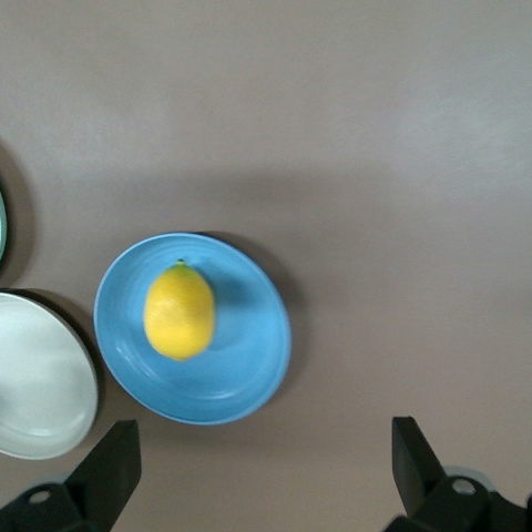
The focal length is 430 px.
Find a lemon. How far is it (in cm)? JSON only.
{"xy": [177, 318], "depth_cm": 36.3}
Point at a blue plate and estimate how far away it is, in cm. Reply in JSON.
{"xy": [217, 387], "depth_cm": 43.7}
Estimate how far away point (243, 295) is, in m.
0.410
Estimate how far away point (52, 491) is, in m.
0.105
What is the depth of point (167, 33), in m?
0.377
